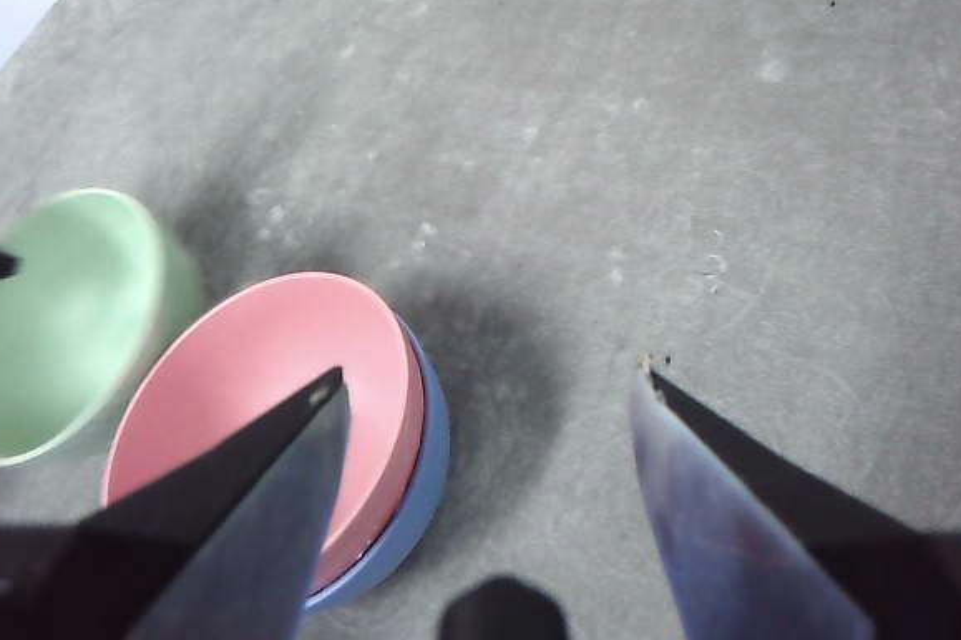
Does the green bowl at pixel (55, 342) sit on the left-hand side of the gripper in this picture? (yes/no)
yes

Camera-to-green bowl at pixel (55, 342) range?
about 45.2 centimetres

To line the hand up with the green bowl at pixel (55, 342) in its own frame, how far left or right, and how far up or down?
left: 26.2 centimetres, down: 14.8 centimetres

